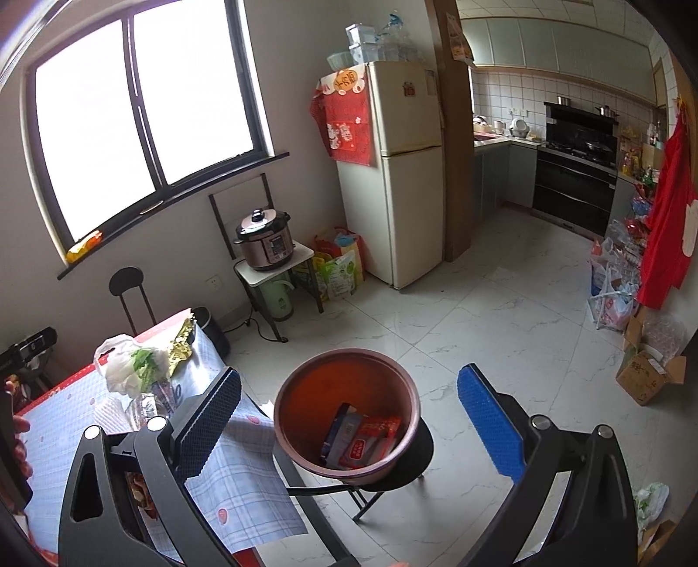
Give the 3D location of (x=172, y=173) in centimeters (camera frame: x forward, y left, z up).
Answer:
(121.2, 101.8, 67.8)

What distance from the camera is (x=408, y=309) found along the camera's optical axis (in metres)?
1.590

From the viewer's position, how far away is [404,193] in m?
1.365

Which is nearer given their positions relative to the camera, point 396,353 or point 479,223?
point 396,353

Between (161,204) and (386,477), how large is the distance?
152.8 cm

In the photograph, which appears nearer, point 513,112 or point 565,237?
point 565,237

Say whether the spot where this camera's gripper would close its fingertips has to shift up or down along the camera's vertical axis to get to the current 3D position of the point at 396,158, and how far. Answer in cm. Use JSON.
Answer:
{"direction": "up", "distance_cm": 69.7}

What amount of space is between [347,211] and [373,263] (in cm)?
38.7

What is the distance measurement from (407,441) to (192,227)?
147.0 centimetres

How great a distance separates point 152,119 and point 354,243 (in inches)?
59.15

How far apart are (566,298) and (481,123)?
2202 mm

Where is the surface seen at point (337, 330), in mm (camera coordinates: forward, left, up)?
(1542, 56, -231)

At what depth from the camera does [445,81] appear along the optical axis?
3.715ft

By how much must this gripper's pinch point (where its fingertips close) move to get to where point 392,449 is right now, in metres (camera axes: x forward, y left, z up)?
(0.341, -0.089, -0.284)

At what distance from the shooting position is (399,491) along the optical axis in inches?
31.53

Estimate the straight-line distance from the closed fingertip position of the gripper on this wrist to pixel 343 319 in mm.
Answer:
1484

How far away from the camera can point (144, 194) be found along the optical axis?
1.143m

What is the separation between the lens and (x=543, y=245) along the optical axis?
1898 millimetres

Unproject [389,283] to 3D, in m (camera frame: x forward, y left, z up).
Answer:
(1.729, -0.274, 0.046)

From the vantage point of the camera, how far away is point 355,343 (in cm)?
145.0

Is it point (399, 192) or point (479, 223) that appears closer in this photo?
point (399, 192)

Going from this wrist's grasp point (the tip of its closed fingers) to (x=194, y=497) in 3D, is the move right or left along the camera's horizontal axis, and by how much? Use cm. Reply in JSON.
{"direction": "left", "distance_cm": 24.3}

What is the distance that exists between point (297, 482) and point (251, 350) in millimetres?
846

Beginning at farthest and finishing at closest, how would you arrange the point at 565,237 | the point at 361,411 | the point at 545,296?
1. the point at 565,237
2. the point at 545,296
3. the point at 361,411

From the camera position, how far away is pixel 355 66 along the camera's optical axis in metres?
0.974

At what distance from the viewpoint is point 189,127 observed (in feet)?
3.783

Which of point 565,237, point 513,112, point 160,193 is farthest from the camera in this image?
point 513,112
